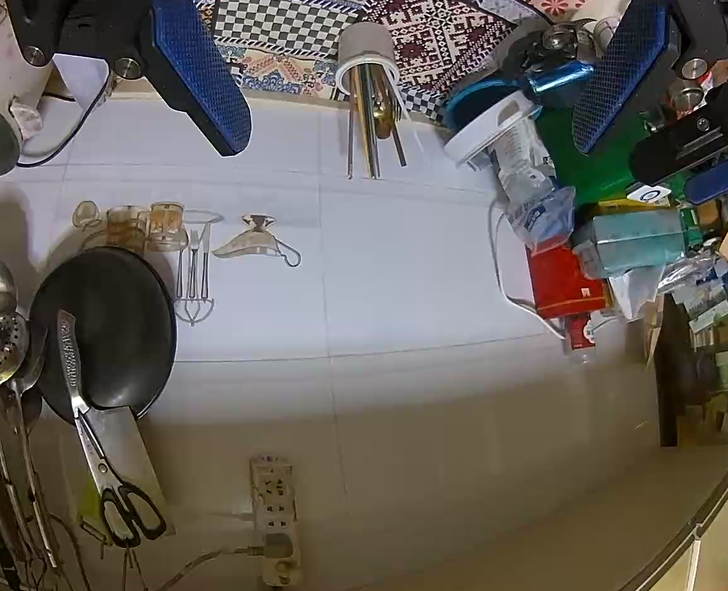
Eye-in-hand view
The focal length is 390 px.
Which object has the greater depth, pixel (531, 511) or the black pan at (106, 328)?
pixel (531, 511)
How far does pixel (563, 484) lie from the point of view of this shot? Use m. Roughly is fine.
~0.67 metres
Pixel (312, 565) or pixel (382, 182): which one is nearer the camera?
pixel (312, 565)
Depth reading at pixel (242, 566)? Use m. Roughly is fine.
~0.44 metres
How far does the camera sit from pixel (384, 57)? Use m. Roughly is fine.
~0.46 metres
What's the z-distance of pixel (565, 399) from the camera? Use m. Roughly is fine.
~0.71 metres
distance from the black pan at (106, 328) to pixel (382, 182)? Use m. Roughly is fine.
~0.50 metres
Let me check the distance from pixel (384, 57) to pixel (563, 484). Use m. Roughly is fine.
~0.85 metres
